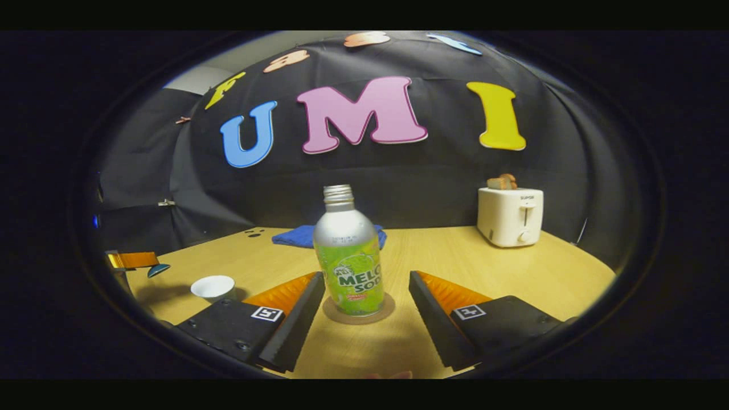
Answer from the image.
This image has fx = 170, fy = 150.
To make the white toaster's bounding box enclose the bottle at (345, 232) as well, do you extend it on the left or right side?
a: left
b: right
a
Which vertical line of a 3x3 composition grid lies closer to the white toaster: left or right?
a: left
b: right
b
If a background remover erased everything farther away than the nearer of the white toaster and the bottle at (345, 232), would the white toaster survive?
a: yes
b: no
b
